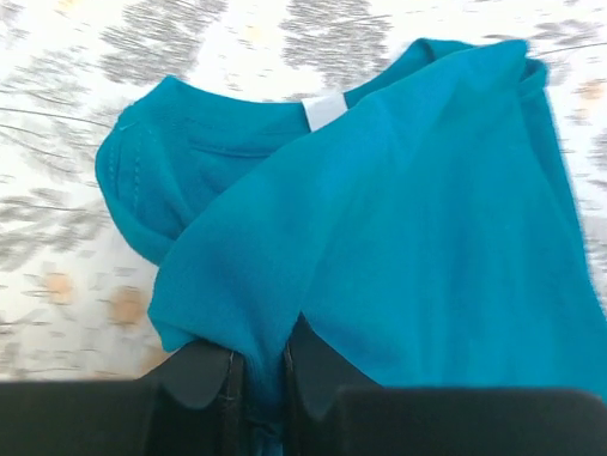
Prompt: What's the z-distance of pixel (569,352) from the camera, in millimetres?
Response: 210 mm.

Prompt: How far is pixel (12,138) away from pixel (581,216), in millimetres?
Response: 300 mm.

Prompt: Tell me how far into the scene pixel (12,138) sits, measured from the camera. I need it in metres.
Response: 0.234 m.

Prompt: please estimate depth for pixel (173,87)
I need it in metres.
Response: 0.223 m.

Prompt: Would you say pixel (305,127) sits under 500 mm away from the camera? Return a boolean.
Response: True

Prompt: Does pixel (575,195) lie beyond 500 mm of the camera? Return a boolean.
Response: False

